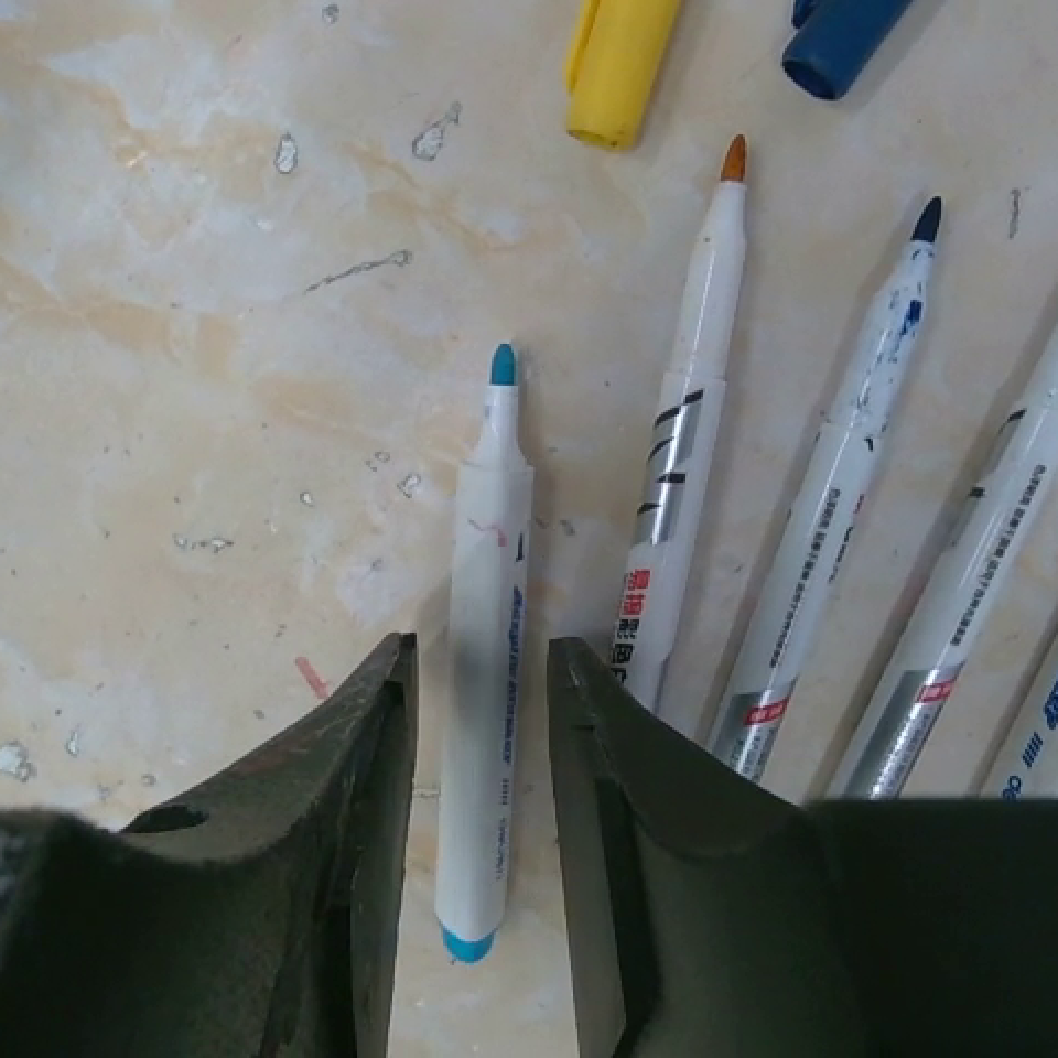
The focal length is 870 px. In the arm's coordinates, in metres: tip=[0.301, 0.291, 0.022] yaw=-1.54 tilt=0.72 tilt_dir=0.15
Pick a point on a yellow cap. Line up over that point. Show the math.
Yellow cap: at (620, 42)
Going straight down, the gripper lands at: (488, 651)
Offset right in the picture ≈ 0.020 m
Offset up in the picture ≈ 0.095 m
Picture right, in the arm's axes = (cos(yaw), sin(yaw)) = (cos(-1.54), sin(-1.54)) = (0.031, -1.000)
Picture up, in the arm's axes = (-sin(yaw), cos(yaw)) = (1.000, 0.031)
Move = offset right × picture right + offset up × picture up = 0.020 × (0.031, -1.000) + 0.095 × (1.000, 0.031) = (0.096, -0.017) m
Goal = tip + move = (0.301, 0.291) + (0.096, -0.017) = (0.397, 0.274) m
Distance to move = √(0.096² + (-0.017)²) = 0.097 m
Lined up already (within 0.02 m)? 0.097 ≥ 0.02, so no
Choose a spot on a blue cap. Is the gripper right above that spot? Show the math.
Blue cap: at (814, 65)
Going straight down, the gripper lands at: (488, 651)
Offset right in the picture ≈ 0.048 m
Offset up in the picture ≈ 0.092 m
Picture right, in the arm's axes = (cos(yaw), sin(yaw)) = (cos(-1.54), sin(-1.54)) = (0.031, -1.000)
Picture up, in the arm's axes = (-sin(yaw), cos(yaw)) = (1.000, 0.031)
Move = offset right × picture right + offset up × picture up = 0.048 × (0.031, -1.000) + 0.092 × (1.000, 0.031) = (0.093, -0.045) m
Goal = tip + move = (0.301, 0.291) + (0.093, -0.045) = (0.394, 0.246) m
Distance to move = √(0.093² + (-0.045)²) = 0.103 m
Lined up (within 0.02 m)? 0.103 ≥ 0.02, so no
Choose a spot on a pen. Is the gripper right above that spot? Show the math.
Pen: at (973, 571)
Going straight down, the gripper lands at: (488, 651)
Offset right in the picture ≈ 0.078 m
Offset up in the picture ≈ 0.018 m
Picture right, in the arm's axes = (cos(yaw), sin(yaw)) = (cos(-1.54), sin(-1.54)) = (0.031, -1.000)
Picture up, in the arm's axes = (-sin(yaw), cos(yaw)) = (1.000, 0.031)
Move = offset right × picture right + offset up × picture up = 0.078 × (0.031, -1.000) + 0.018 × (1.000, 0.031) = (0.020, -0.077) m
Goal = tip + move = (0.301, 0.291) + (0.020, -0.077) = (0.321, 0.214) m
Distance to move = √(0.020² + (-0.077)²) = 0.080 m
Lined up (within 0.02 m)? 0.080 ≥ 0.02, so no
